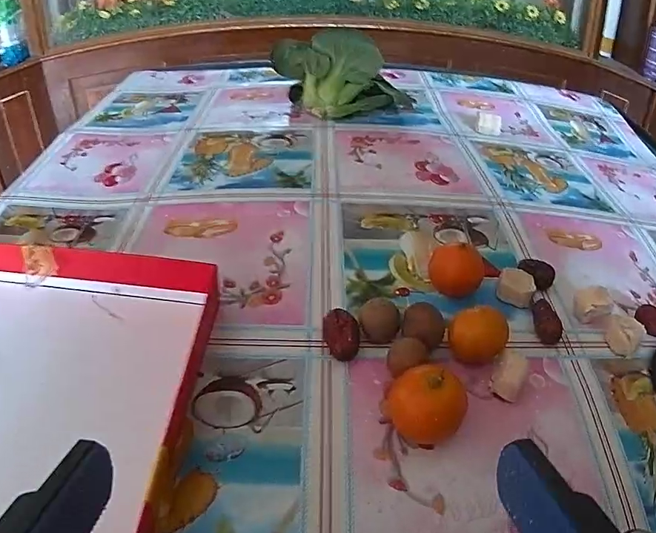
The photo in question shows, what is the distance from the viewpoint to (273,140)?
43.9 cm

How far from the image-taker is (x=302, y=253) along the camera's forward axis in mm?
298

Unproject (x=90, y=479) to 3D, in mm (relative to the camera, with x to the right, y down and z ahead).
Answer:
(-54, 47, 85)

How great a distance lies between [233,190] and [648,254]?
358 mm

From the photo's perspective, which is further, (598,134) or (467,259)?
(598,134)

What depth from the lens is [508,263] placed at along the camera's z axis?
0.300 meters

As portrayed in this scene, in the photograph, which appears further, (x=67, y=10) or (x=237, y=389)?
(x=67, y=10)

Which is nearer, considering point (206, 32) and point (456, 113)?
point (456, 113)

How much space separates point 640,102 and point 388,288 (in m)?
1.499

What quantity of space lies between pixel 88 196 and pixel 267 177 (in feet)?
0.515

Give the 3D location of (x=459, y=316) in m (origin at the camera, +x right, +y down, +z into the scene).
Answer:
(0.067, 0.024, 0.224)

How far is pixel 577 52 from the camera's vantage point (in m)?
1.246

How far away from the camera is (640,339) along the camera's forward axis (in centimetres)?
23.0

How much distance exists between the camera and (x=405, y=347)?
0.212 metres

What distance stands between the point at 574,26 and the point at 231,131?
138.8 cm

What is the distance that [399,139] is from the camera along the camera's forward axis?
0.450m

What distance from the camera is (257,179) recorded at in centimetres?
37.2

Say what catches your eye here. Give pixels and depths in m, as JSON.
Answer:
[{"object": "green leafy vegetable", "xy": [330, 72], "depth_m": 0.456}]
